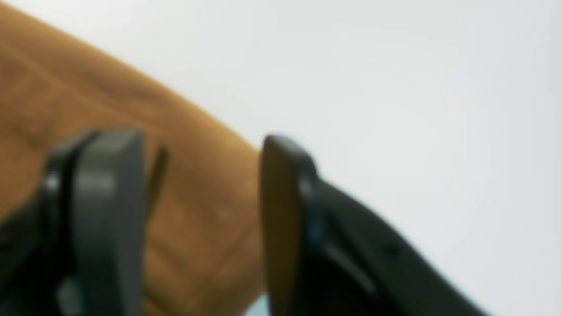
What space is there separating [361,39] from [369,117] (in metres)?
0.033

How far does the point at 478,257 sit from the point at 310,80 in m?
0.099

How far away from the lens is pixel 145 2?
20.0 cm

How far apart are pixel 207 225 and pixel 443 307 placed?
0.095 metres

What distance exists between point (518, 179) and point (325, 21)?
0.344 ft

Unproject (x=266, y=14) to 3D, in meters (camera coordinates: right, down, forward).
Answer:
(-0.007, -0.056, 0.215)

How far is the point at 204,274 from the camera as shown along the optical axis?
15.1cm

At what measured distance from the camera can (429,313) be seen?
6.8 centimetres

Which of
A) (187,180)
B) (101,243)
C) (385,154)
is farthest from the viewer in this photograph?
(385,154)

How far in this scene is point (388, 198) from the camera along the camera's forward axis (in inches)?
8.47

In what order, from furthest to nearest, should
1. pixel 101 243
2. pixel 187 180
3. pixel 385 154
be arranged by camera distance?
pixel 385 154 → pixel 187 180 → pixel 101 243

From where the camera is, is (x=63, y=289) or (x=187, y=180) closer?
(x=63, y=289)

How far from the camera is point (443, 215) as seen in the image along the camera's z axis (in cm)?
22.2

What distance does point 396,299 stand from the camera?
71 mm

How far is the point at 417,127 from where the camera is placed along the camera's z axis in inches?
8.90

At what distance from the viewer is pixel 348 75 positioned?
221 mm

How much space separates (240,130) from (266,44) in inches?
1.44

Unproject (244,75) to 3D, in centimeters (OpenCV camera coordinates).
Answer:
(-1.5, -3.2, 20.7)

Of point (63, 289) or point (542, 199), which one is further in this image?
point (542, 199)

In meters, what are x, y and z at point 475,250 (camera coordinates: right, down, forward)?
(0.078, 0.038, 0.223)

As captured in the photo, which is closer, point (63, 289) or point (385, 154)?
point (63, 289)

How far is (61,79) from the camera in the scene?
0.462 feet

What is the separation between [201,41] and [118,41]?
31 millimetres
